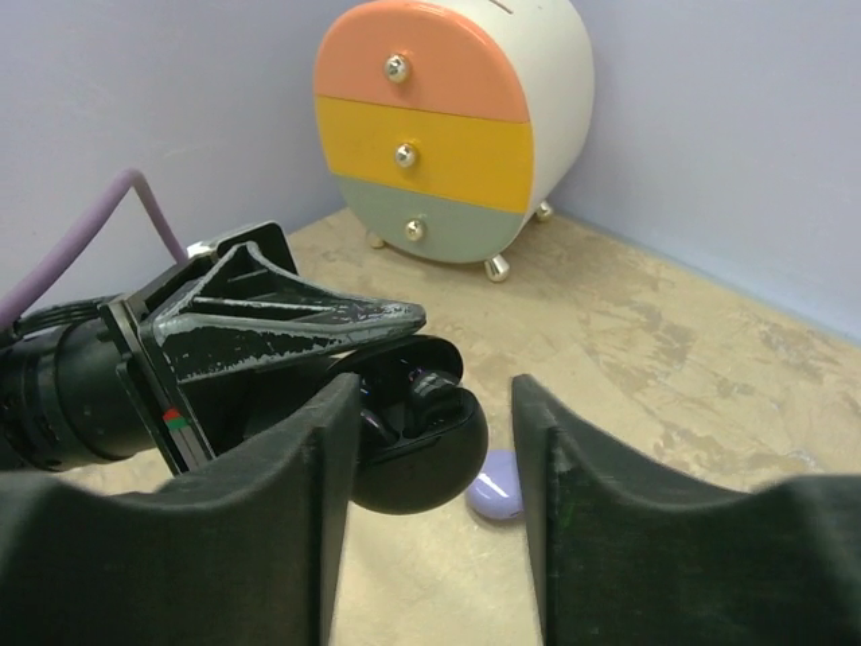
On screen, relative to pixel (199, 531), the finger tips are higher.
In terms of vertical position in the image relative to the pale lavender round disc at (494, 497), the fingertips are further up.
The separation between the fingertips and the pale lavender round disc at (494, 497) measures 226 mm.
